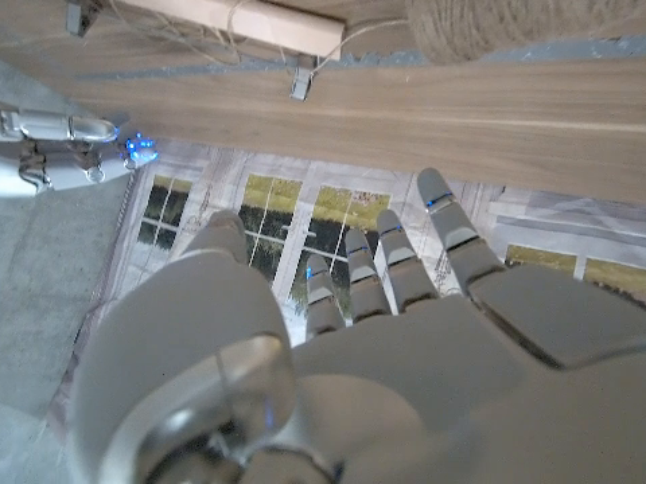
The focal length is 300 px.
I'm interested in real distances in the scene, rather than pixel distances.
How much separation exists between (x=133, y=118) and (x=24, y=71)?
9.29 inches

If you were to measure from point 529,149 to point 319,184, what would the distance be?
356 mm

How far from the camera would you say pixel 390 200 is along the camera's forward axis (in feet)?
1.808

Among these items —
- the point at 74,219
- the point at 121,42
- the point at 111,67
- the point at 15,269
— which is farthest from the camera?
the point at 74,219

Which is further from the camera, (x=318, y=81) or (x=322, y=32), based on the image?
(x=318, y=81)

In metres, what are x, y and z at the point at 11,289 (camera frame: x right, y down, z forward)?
(-0.828, 0.117, 0.762)

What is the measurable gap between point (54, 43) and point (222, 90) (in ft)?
1.021

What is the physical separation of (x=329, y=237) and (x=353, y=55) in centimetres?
31.9

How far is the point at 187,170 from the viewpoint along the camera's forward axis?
31.86 inches

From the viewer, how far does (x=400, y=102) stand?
1.189 ft

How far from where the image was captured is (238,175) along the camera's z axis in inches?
28.43

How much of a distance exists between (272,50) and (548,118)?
301mm

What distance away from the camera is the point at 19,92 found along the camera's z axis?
2.323 ft

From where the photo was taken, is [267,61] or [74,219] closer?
[267,61]

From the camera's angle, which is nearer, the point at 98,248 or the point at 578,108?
the point at 578,108

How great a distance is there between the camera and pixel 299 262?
59.9cm

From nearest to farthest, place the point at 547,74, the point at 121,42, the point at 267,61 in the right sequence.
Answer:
the point at 547,74 < the point at 267,61 < the point at 121,42

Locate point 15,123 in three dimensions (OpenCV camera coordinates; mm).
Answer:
(-288, -102, 272)

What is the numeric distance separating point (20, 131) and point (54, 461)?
3.870ft

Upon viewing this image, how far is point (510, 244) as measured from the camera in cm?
46.5

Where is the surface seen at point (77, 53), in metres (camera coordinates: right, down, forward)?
(-0.419, -0.295, 0.502)

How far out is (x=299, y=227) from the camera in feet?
2.025

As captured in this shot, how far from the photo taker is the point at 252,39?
1.108ft
